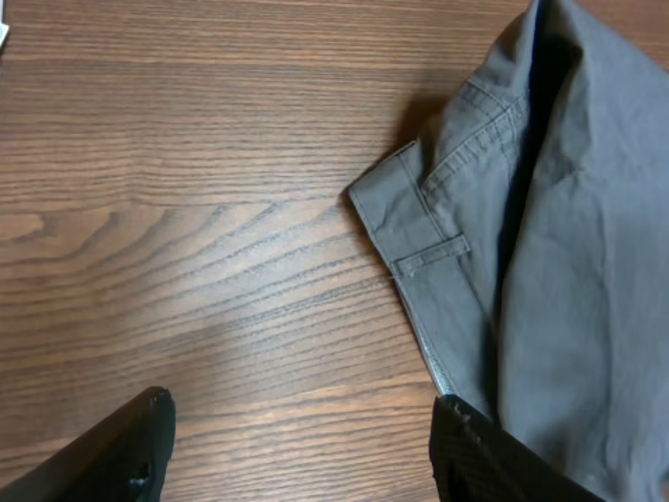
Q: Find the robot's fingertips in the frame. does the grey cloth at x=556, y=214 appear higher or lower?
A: Higher.
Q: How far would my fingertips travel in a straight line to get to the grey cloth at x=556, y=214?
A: 20.2 cm.
